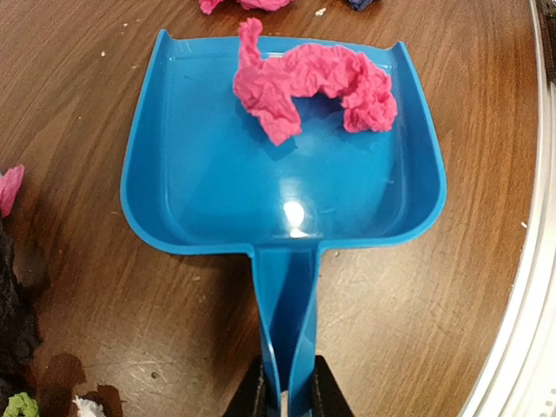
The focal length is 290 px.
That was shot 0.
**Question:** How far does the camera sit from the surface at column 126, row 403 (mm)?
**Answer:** 103 mm

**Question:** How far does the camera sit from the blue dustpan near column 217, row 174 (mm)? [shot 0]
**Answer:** 115 mm

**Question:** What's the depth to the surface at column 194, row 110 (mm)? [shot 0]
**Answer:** 118 mm

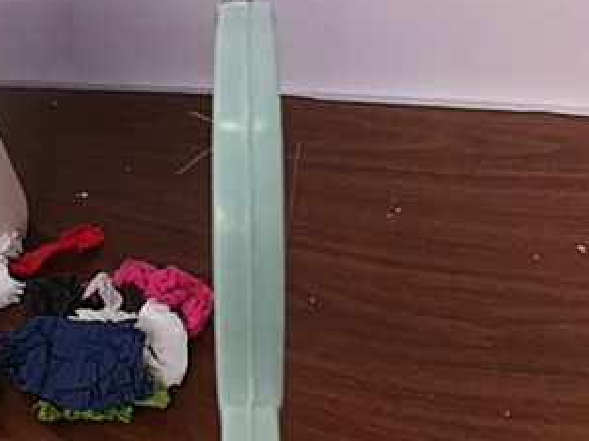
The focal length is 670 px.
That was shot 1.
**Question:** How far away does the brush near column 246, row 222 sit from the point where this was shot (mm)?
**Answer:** 90 mm

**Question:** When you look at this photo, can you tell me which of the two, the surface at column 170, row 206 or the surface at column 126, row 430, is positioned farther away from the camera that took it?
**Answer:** The surface at column 170, row 206

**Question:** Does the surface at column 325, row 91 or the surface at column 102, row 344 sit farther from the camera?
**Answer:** The surface at column 325, row 91

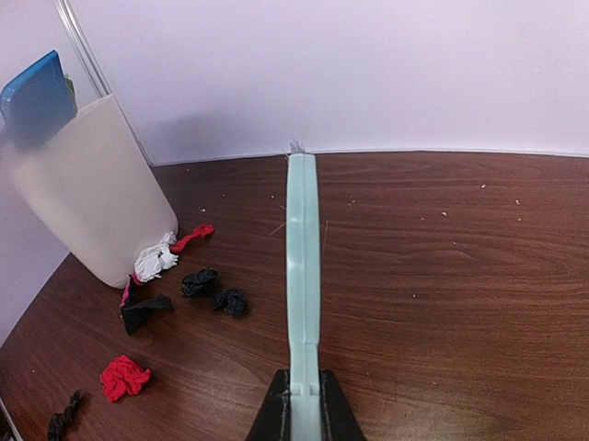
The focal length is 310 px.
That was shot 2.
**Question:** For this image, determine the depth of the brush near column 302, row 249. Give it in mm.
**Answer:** 91 mm

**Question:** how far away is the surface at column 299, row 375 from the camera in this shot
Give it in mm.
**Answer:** 80 mm

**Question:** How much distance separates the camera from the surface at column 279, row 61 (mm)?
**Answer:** 525 mm

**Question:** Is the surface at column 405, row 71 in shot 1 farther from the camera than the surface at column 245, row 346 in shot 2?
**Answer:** Yes

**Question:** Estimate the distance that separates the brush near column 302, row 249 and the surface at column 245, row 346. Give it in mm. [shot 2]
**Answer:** 281 mm

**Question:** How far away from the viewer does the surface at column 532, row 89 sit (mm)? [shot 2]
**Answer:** 378 mm

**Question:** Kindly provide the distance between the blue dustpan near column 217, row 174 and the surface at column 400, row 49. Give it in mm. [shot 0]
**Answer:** 109 mm

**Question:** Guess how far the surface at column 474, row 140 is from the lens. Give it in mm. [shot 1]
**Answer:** 533 mm

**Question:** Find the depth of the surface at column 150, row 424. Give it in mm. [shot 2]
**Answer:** 273 mm

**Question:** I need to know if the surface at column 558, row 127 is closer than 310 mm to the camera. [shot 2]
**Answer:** No

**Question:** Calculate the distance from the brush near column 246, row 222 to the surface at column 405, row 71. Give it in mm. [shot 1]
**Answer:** 541 mm

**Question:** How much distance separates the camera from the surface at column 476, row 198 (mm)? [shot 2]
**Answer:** 393 mm

